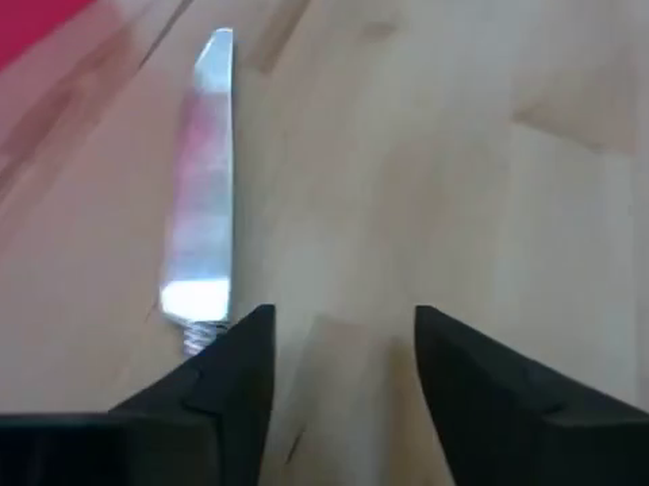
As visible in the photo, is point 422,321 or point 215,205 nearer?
point 422,321

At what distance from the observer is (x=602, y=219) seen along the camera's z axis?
0.480ft

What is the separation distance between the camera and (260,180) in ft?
0.453

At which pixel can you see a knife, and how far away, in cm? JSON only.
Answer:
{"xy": [202, 203], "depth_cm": 12.9}

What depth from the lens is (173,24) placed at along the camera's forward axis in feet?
0.551

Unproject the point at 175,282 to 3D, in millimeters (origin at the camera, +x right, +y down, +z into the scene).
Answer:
(-41, 11, 117)

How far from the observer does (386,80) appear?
16.6 cm

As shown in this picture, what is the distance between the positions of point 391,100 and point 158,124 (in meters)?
0.082

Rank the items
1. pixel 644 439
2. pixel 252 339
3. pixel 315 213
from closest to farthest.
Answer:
pixel 644 439, pixel 252 339, pixel 315 213

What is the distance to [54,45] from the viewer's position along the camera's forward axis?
15.6 centimetres

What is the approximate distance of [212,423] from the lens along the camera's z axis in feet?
0.184

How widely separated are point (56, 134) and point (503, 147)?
0.151m

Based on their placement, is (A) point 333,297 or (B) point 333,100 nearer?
(A) point 333,297

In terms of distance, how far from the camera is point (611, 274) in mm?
137

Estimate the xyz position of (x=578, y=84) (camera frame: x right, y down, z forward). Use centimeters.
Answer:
(10.1, -6.3, 17.7)

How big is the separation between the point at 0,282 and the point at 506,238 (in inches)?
5.75

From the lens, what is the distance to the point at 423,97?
0.538 feet

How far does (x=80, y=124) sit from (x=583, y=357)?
0.168 meters
